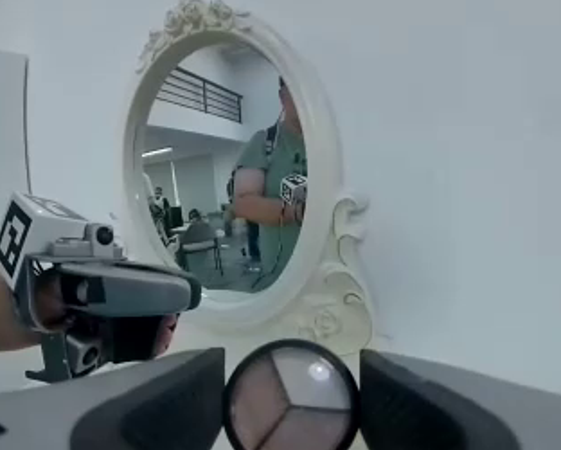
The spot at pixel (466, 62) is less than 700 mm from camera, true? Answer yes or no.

yes

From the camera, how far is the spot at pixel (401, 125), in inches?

15.4

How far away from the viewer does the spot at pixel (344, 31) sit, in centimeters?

39.0

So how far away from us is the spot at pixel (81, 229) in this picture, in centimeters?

22.0

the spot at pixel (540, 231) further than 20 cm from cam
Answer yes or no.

yes

